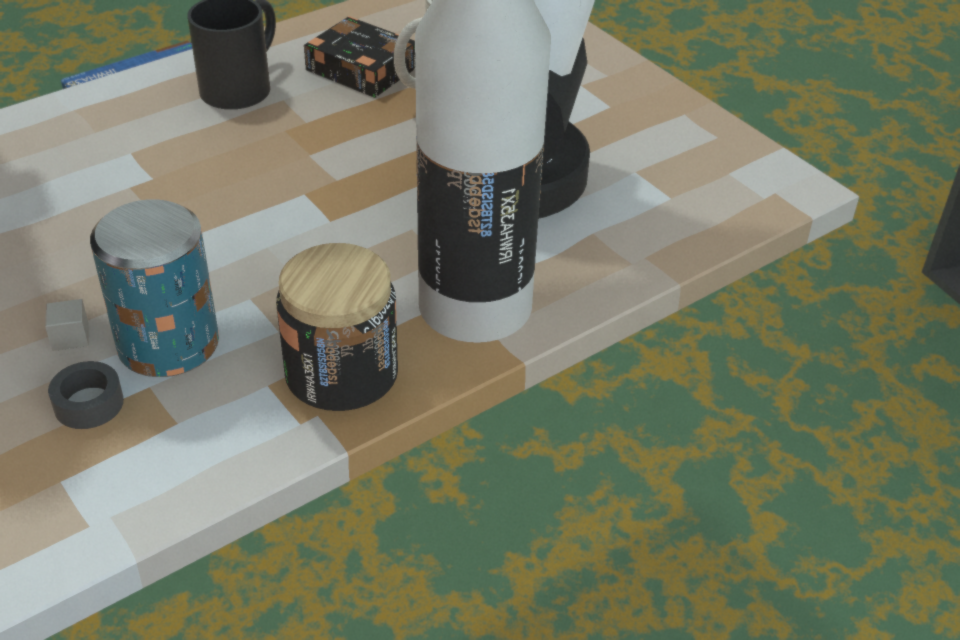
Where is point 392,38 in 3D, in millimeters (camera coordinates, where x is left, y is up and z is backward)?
(85, 273, -1181)

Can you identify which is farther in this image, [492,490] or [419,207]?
[492,490]

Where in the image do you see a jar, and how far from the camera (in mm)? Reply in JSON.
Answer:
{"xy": [337, 326], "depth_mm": 800}

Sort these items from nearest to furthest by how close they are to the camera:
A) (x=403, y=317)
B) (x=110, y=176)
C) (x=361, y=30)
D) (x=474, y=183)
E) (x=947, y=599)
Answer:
1. (x=474, y=183)
2. (x=403, y=317)
3. (x=110, y=176)
4. (x=361, y=30)
5. (x=947, y=599)

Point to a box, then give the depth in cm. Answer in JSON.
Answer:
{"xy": [357, 56], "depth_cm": 115.5}

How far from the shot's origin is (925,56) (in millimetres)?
2951

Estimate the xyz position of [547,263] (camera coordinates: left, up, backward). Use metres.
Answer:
(-0.054, 0.046, -0.982)

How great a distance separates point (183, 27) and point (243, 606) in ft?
5.565

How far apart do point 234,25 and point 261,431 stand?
475 millimetres

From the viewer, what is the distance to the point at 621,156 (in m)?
1.095

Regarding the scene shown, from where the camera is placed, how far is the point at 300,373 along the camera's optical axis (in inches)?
32.89

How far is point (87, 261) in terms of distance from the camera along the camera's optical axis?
0.970 m

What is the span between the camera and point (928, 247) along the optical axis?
2406 mm

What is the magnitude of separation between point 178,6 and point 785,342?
5.774ft

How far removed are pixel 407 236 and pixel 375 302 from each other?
0.208 m

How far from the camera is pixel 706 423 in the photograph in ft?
6.706

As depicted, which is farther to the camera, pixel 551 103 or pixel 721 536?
pixel 721 536

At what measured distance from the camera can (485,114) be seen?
776 mm

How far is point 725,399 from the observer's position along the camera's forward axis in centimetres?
208.6
